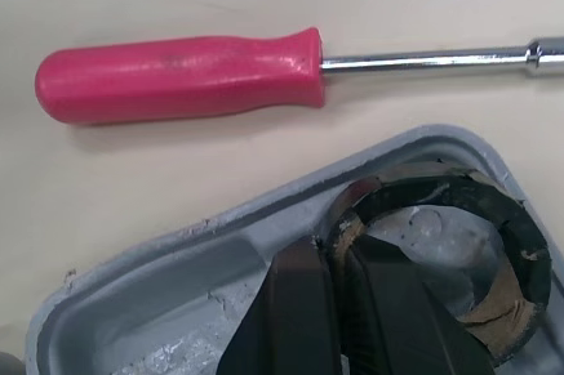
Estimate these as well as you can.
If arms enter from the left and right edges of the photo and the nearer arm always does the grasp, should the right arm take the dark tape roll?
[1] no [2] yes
[2] yes
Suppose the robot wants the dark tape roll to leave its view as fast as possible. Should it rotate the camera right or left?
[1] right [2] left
[2] left
